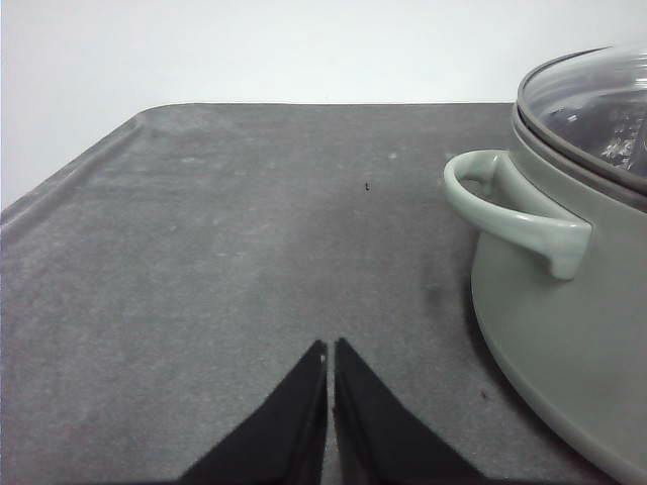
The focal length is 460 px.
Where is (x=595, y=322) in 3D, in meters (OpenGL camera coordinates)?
(0.097, -0.030, -0.173)

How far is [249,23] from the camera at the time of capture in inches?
26.11

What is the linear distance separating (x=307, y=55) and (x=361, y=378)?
2.156 feet

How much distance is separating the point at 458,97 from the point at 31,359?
63.3 cm

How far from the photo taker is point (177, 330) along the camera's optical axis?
304 mm

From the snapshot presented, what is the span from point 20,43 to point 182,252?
1.812ft

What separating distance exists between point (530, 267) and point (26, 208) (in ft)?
1.51

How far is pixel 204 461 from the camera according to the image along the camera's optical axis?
7.3 cm

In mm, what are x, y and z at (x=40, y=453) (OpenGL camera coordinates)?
(-150, -107, -232)

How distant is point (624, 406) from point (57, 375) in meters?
0.29

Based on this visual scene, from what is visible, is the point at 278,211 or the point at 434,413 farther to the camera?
the point at 278,211

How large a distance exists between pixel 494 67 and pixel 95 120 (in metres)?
0.63

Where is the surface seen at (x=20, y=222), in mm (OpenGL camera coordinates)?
(-291, 18, -425)

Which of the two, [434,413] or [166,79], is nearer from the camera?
[434,413]

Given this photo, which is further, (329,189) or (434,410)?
(329,189)

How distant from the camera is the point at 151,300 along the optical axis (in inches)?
13.01

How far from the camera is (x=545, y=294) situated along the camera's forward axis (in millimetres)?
191

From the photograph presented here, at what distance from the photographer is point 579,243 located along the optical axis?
0.17 metres

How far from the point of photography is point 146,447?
23.5cm

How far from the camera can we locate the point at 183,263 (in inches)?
14.56

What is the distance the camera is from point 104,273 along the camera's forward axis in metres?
0.36

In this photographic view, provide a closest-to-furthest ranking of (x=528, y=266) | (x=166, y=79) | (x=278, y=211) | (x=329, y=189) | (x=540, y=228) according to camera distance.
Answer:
(x=540, y=228) < (x=528, y=266) < (x=278, y=211) < (x=329, y=189) < (x=166, y=79)

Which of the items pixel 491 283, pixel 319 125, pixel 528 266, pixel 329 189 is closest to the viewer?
pixel 528 266
